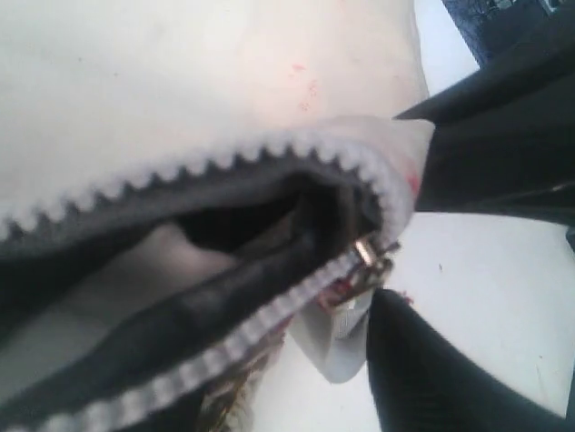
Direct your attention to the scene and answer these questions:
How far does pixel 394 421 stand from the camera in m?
0.099

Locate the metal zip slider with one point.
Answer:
[369, 256]

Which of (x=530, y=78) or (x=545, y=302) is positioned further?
(x=545, y=302)

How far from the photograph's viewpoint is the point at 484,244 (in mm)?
423

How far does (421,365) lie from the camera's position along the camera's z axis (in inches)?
3.28

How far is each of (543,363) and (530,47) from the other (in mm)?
403

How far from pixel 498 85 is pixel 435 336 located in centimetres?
7.0

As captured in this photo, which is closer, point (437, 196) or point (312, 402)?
point (437, 196)

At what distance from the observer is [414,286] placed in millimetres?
329

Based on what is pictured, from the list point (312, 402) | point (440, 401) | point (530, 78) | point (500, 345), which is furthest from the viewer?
point (500, 345)

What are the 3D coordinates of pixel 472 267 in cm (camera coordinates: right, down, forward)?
(16.1, 4.5, 39.5)

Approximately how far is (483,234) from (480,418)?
1.292ft

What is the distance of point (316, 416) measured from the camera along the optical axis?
23.8 cm

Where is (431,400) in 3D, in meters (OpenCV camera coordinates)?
(0.024, 0.031, 0.077)

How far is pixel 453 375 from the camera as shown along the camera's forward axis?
7.9cm

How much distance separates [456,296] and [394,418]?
0.288 metres

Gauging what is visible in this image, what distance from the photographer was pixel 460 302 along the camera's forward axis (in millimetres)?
365

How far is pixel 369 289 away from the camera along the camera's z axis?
0.363ft
